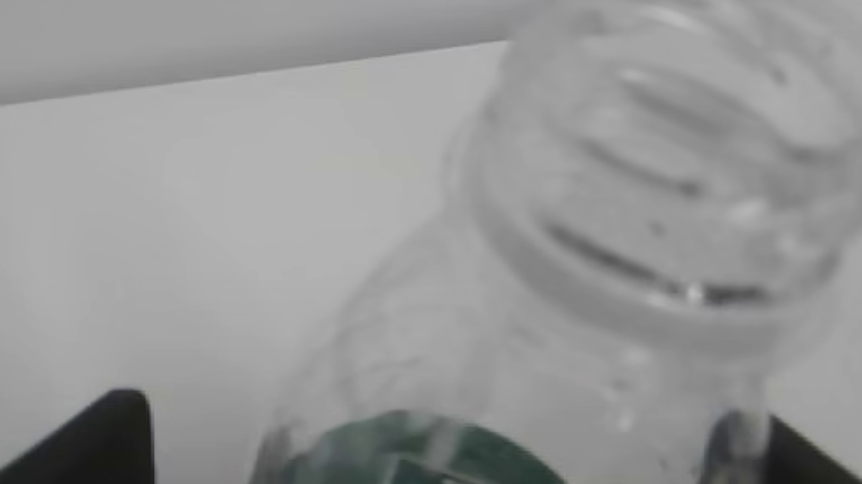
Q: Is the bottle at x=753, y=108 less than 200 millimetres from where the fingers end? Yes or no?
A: no
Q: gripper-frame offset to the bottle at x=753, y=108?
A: right 154 millimetres / down 30 millimetres / forward 301 millimetres
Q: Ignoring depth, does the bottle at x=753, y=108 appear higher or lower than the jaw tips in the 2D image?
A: higher
